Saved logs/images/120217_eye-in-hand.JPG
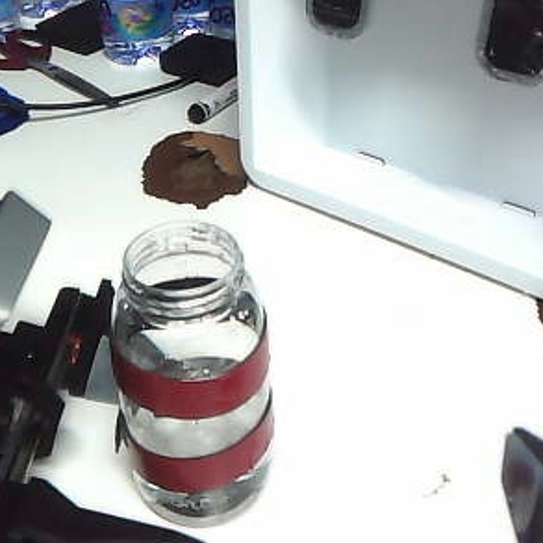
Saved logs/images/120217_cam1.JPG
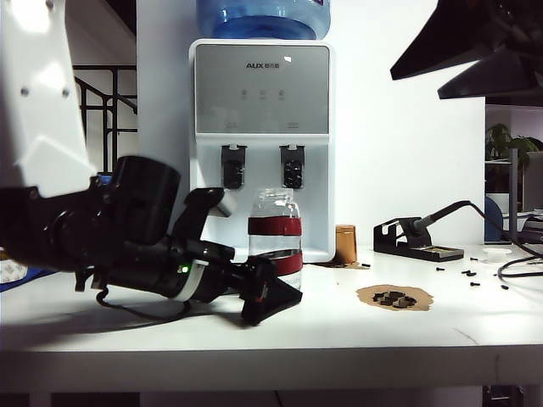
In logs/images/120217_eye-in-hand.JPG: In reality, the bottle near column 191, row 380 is 61 millimetres wide.
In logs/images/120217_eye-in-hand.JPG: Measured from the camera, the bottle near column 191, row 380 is 320 millimetres away.
